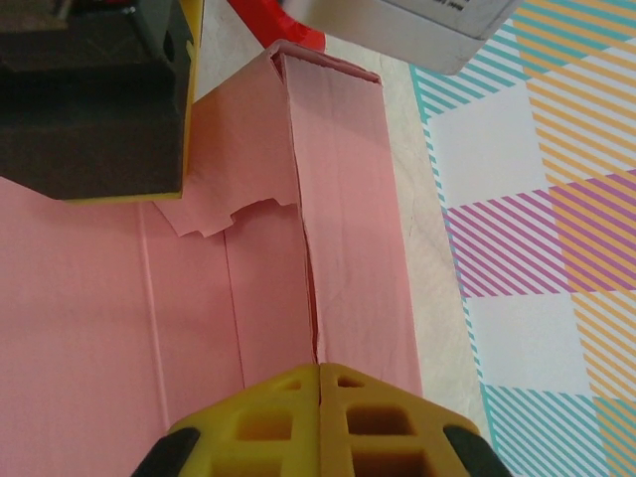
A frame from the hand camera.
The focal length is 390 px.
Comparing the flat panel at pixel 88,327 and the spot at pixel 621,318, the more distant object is the spot at pixel 621,318.
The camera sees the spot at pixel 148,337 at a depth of 15.4 centimeters.
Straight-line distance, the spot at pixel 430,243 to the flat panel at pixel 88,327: 25.8 centimeters.
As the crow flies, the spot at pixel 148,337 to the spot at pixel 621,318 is 32.8 centimeters.
